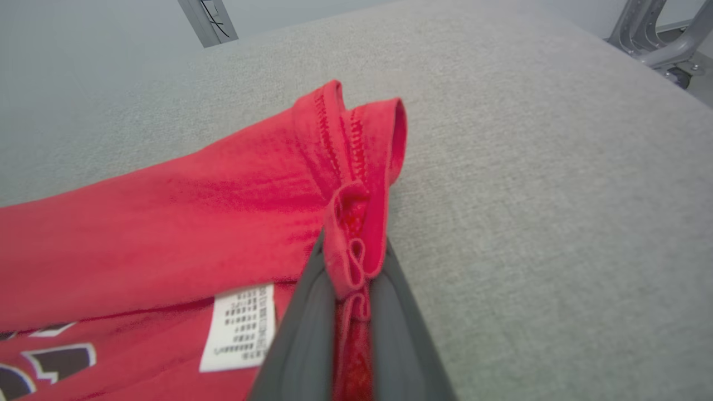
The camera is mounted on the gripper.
the spot at pixel (88, 172) depth from viewpoint = 7 in
the spot at pixel (586, 230) depth from viewpoint = 5 in
the spot at pixel (647, 209) depth from viewpoint = 5 in
the spot at pixel (96, 142) depth from viewpoint = 8 in
the spot at pixel (595, 365) depth from viewpoint = 3 in
the spot at pixel (454, 23) depth from viewpoint = 10 in
the spot at pixel (245, 84) z-depth = 9 in
